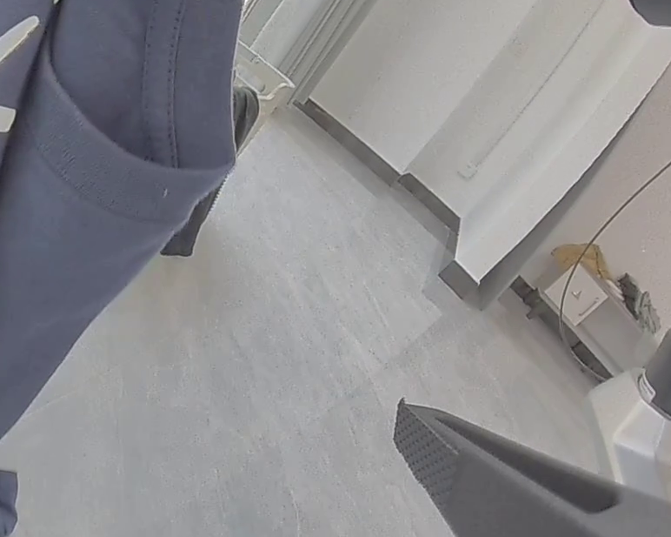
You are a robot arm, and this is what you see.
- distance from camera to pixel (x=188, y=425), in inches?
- About 23.3in from the camera.
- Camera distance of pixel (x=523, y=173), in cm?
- Around 209.2cm.
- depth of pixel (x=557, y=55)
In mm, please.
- Somewhere near 2220mm.
